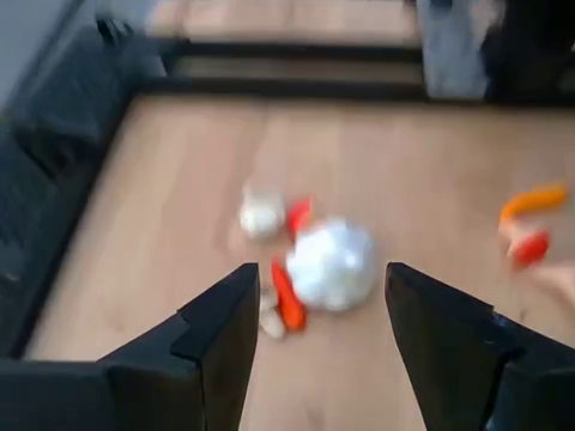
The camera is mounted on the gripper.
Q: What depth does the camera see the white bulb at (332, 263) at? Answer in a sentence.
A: I'd say 24.7 cm.
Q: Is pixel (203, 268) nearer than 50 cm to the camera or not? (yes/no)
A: Yes.
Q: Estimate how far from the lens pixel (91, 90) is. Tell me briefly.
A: 35.0 cm or so.
